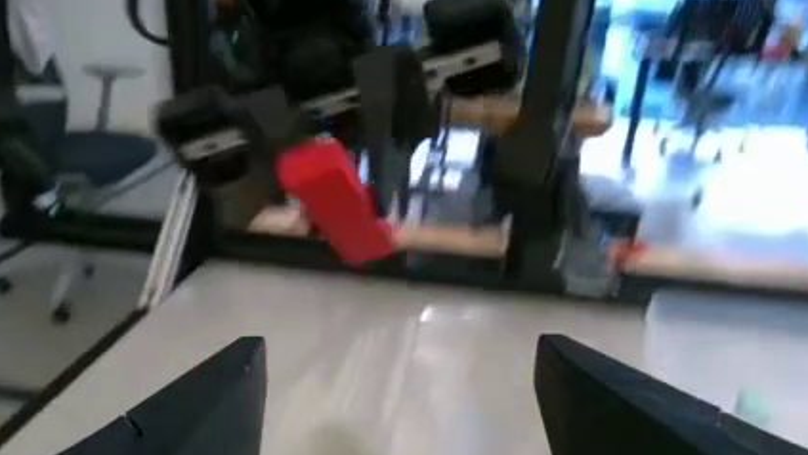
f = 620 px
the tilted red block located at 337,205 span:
59 millimetres
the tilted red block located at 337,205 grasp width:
28 millimetres
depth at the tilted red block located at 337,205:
249 millimetres
